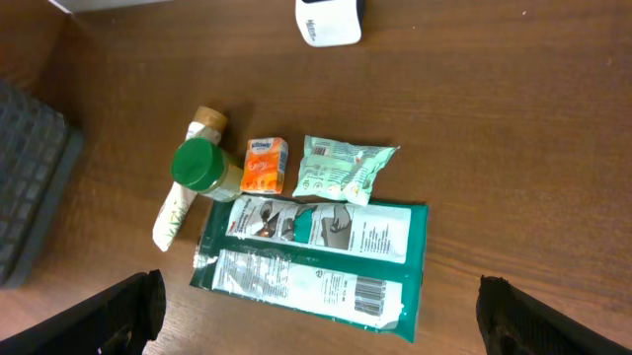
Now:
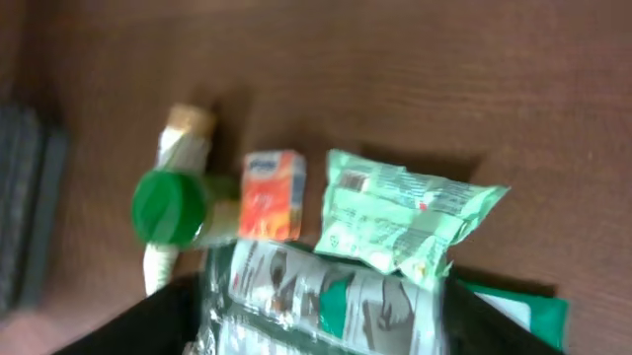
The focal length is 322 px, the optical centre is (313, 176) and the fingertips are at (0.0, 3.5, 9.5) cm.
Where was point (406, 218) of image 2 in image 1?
[348, 168]
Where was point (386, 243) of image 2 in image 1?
[337, 180]
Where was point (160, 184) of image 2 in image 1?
[199, 144]
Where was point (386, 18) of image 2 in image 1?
[341, 67]
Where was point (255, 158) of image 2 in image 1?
[255, 141]
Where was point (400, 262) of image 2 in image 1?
[344, 188]
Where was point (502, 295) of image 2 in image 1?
[397, 206]
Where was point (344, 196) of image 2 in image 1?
[313, 158]
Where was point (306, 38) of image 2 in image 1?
[293, 75]
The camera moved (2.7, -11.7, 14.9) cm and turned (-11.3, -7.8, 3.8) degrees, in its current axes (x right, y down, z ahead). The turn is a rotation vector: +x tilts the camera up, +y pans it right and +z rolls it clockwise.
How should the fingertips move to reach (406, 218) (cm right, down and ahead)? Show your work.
Match in image 1: (348, 168)
Lens distortion: small
Without the rotation = (348, 168) rotated by (11.3, 7.8, -3.8) degrees = (392, 98)
Shift in y = 98 - 218 = -120 px
Pixels from centre = 98 - 176 = -78 px
Depth = (focal length * move down - pixels from centre * move ahead) / shift = (322 * (-11.7) - (-78) * 14.9) / (-120) = (-3767.4 - (-1162.2)) / (-120) = -2605.2 / (-120) = 21.7 cm
Right of the camera = (x - centre x) * depth / focal length = (406 - 313) * 21.7 / 322 = 6.3 cm
Down from the camera = (y - centre y) * depth / focal length = (218 - 176) * 21.7 / 322 = 2.8 cm
From the fingertips = (right, down, depth) - fingertips = (6.3, 2.8, 21.7) - (0.0, 3.5, 9.5) = (6.3, -0.7, 12.2) cm
Between the fingers? no
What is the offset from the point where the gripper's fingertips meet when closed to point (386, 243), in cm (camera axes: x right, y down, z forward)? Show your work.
Match in image 1: (337, 180)
Lens distortion: small
Without the rotation = (337, 180) rotated by (11.3, 7.8, -3.8) degrees = (381, 112)
Shift in y = 112 - 243 = -131 px
Pixels from centre = 112 - 176 = -64 px
Depth = (focal length * move down - pixels from centre * move ahead) / shift = (322 * (-11.7) - (-64) * 14.9) / (-131) = (-3767.4 - (-953.6)) / (-131) = -2813.8 / (-131) = 21.5 cm
Right of the camera = (x - centre x) * depth / focal length = (386 - 313) * 21.5 / 322 = 4.9 cm
Down from the camera = (y - centre y) * depth / focal length = (243 - 176) * 21.5 / 322 = 4.5 cm
From the fingertips = (right, down, depth) - fingertips = (4.9, 4.5, 21.5) - (0.0, 3.5, 9.5) = (4.9, 1.0, 12.0) cm
Between the fingers? no
